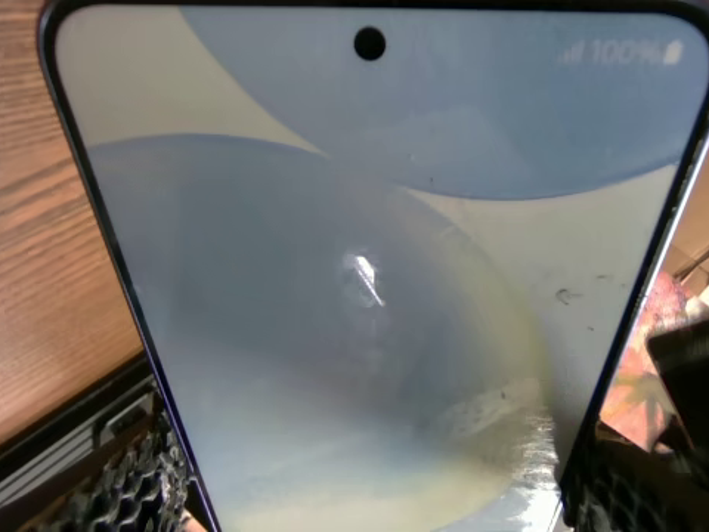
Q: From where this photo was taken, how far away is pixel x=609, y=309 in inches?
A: roughly 2.6in
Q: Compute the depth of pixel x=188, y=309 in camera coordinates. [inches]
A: roughly 2.9in
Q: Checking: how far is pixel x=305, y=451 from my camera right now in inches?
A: roughly 3.3in
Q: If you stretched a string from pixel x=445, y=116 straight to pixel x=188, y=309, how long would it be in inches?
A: roughly 1.8in
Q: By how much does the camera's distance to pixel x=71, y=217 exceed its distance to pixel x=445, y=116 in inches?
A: roughly 6.1in
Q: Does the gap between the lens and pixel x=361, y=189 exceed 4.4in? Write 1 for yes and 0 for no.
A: 0
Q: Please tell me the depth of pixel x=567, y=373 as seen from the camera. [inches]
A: roughly 2.8in
